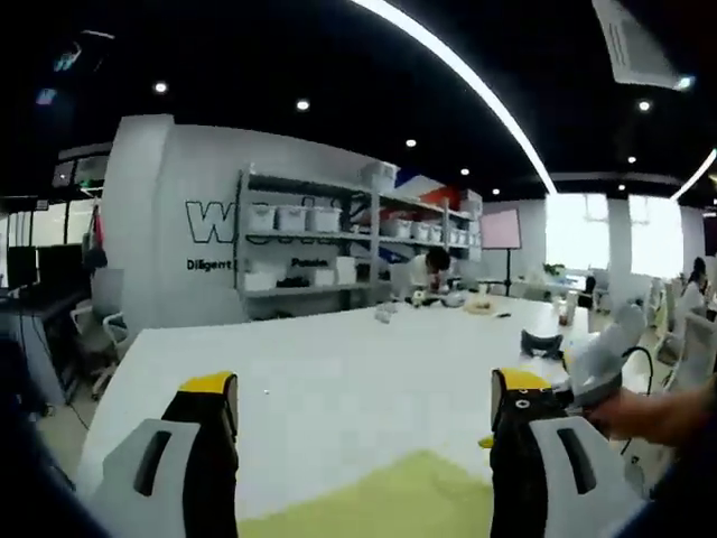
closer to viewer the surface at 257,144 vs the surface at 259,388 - the surface at 259,388
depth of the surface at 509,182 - 4.63 meters
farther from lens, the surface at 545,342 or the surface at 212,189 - the surface at 212,189
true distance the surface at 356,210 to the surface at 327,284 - 1.34 meters
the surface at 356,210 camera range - 3.41 meters
